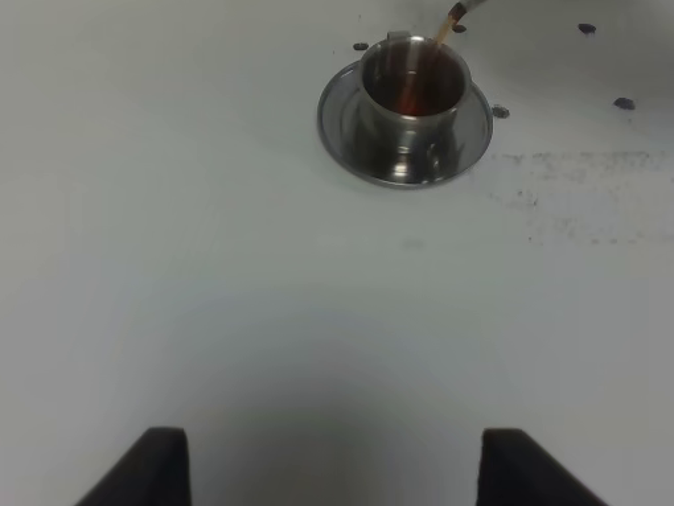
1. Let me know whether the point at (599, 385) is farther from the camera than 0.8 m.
No.
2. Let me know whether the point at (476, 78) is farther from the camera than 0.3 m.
Yes.
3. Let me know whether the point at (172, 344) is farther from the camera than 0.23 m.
Yes.
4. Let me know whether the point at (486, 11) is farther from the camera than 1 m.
No.
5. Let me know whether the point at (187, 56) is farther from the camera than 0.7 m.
No.
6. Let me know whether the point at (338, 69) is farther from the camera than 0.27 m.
Yes.
